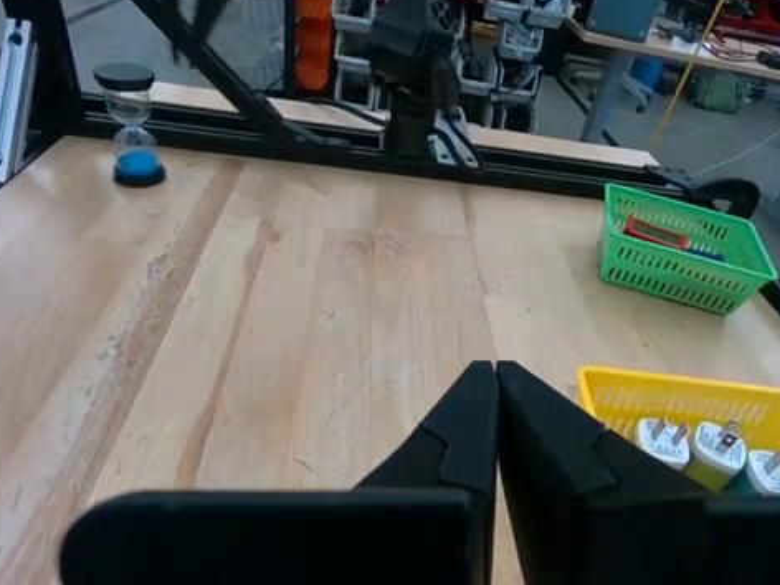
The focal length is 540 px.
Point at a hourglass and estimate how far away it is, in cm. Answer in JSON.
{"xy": [124, 80], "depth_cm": 44.5}
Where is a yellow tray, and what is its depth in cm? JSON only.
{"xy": [627, 395], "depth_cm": 33.2}
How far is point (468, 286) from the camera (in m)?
0.465
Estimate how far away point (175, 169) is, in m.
0.533
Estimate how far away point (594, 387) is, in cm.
32.8
